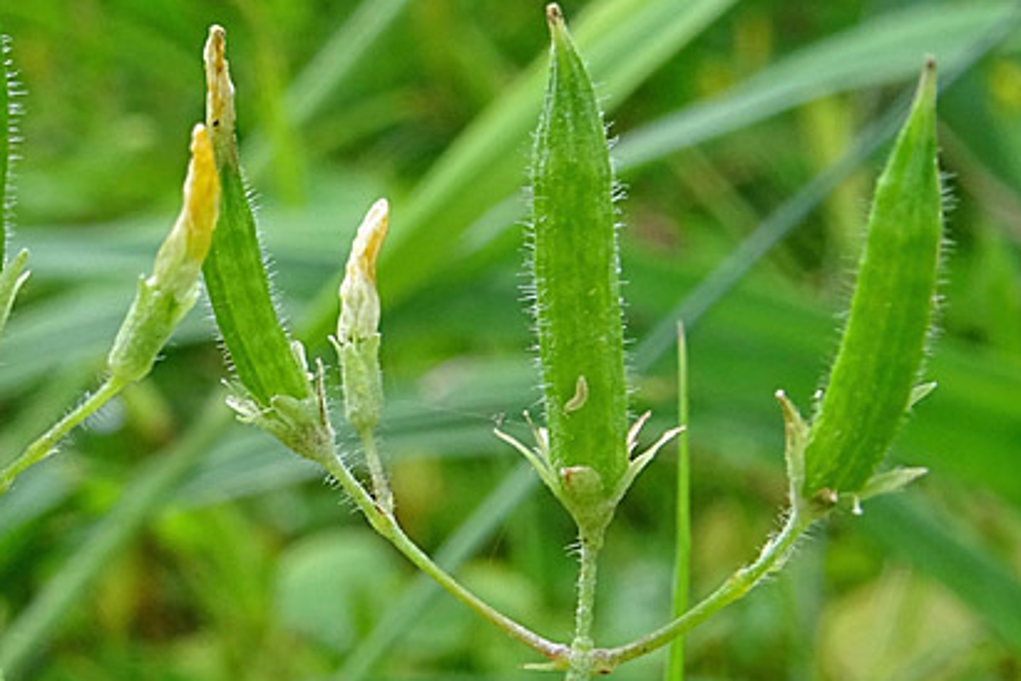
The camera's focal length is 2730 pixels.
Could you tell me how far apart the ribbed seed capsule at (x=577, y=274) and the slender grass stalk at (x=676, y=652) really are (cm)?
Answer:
I'd say 1.8 cm.
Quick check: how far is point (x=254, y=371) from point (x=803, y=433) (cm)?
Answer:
About 1.7 cm, straight-line.
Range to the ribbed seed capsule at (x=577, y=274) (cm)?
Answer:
I'd estimate 8.2 cm.
